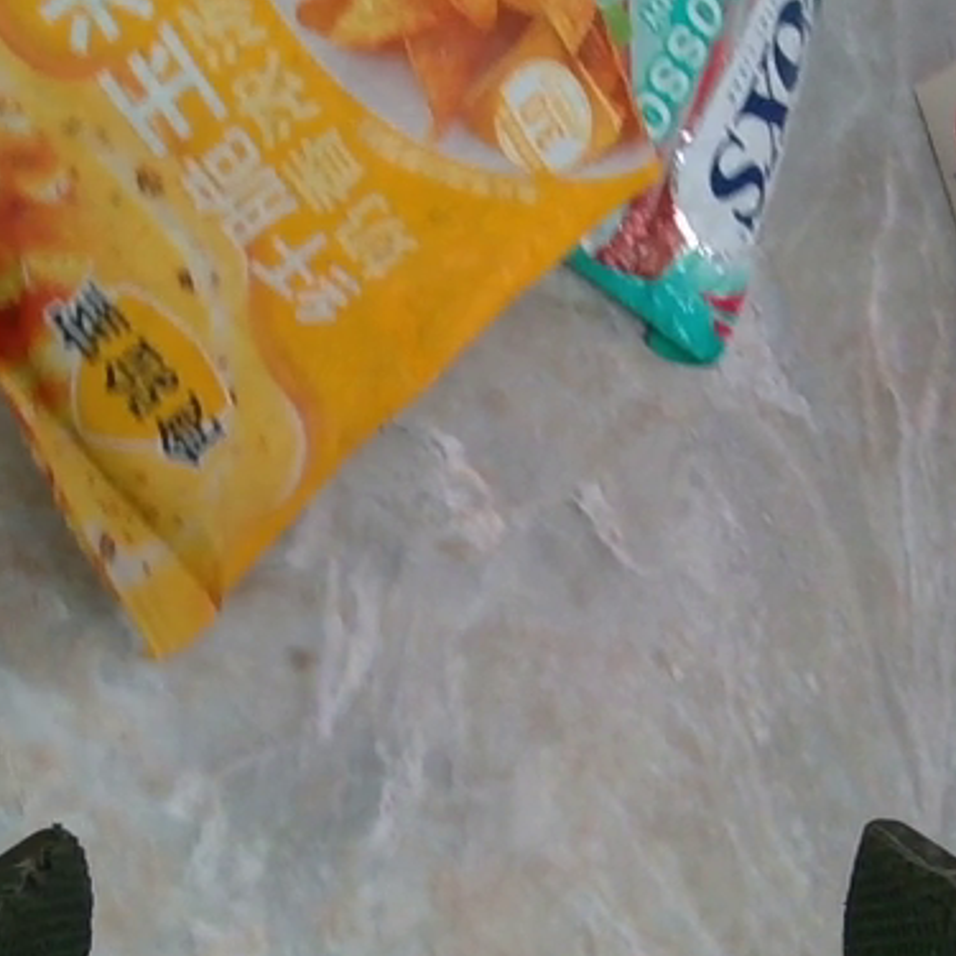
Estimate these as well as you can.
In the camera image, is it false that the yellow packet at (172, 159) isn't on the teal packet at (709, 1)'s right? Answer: no
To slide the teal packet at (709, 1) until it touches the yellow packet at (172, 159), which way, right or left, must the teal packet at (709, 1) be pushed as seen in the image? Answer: left
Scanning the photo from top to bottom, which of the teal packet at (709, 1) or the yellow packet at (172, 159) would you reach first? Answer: the teal packet
